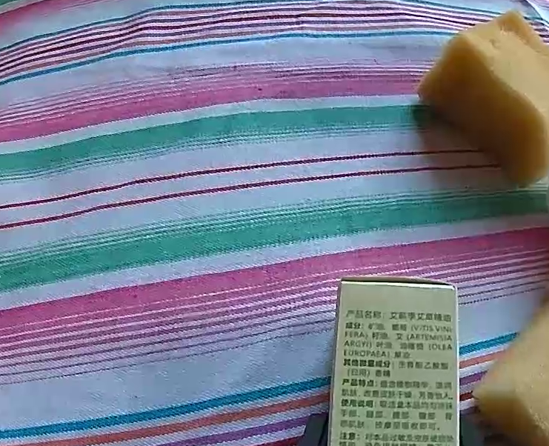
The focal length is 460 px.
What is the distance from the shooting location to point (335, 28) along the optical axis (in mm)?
202

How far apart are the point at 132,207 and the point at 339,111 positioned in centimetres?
8.7

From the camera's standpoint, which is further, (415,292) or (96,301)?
(96,301)

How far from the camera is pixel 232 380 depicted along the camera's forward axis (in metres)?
0.126

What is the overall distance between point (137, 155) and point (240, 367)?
8.7 centimetres

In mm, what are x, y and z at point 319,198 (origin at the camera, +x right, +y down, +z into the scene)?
(15, -8, 157)

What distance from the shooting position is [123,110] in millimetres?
174

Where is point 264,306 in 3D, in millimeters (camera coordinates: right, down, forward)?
(-3, 25, 138)

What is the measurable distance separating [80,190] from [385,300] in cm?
11.4

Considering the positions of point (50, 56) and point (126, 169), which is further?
point (50, 56)

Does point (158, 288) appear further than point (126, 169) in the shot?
No

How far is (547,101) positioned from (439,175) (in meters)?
0.054

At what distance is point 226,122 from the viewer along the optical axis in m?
0.172

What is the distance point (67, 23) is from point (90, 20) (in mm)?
14

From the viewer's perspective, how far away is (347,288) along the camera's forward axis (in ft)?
0.371

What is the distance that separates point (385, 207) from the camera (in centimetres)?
15.7

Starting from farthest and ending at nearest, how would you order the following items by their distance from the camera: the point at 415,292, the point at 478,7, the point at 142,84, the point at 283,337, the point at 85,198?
the point at 478,7
the point at 142,84
the point at 85,198
the point at 283,337
the point at 415,292

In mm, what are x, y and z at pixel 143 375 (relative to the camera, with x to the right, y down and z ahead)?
(-40, 42, 126)

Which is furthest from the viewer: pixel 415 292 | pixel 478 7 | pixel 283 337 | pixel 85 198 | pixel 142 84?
pixel 478 7

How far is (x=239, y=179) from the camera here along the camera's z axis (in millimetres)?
160

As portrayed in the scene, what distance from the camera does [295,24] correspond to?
0.202m

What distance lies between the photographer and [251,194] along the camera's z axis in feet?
0.515

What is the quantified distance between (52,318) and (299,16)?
0.544 feet
